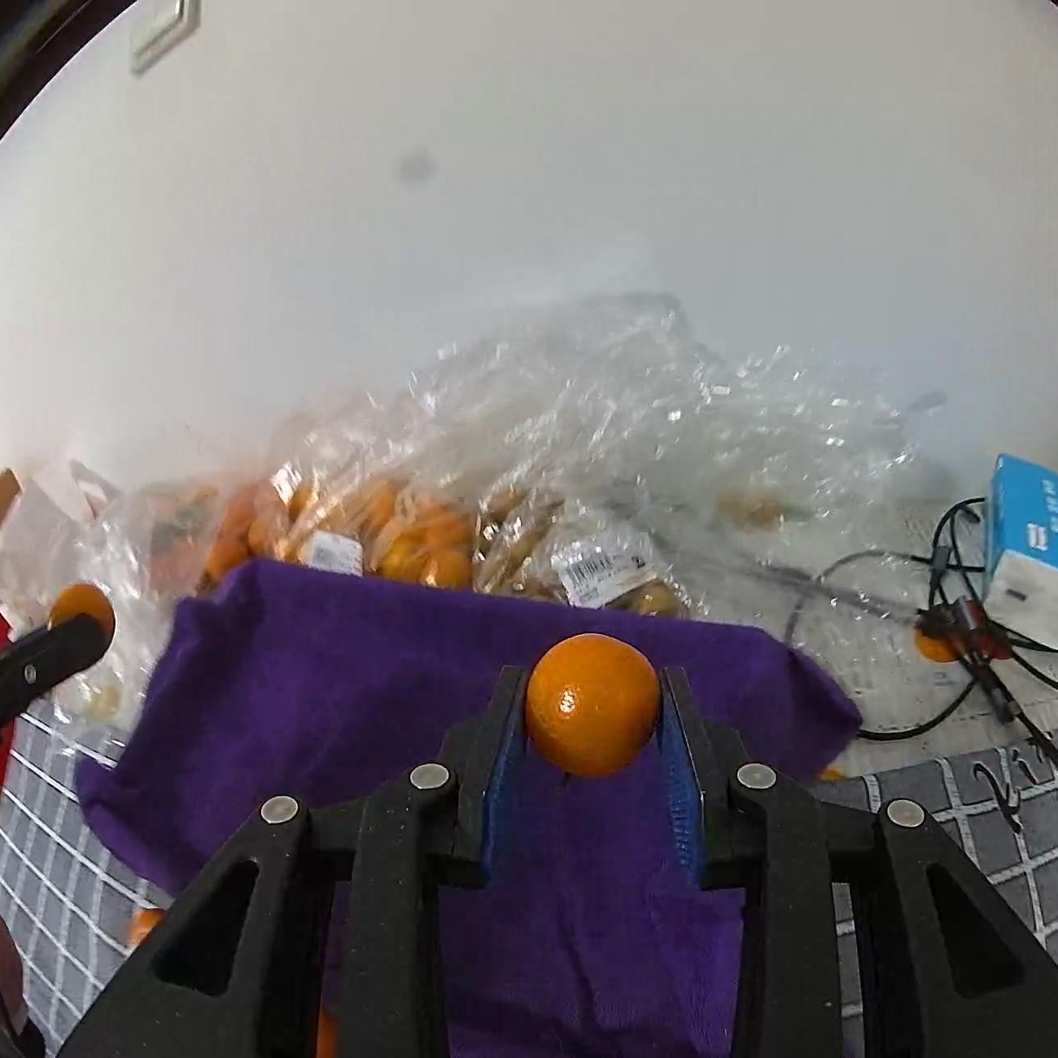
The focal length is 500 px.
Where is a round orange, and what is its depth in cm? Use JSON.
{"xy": [593, 688], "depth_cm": 10.2}
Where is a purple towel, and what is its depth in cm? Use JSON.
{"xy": [308, 684], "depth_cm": 25.2}
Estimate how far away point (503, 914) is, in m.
0.163
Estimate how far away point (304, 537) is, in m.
0.312
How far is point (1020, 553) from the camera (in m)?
0.219
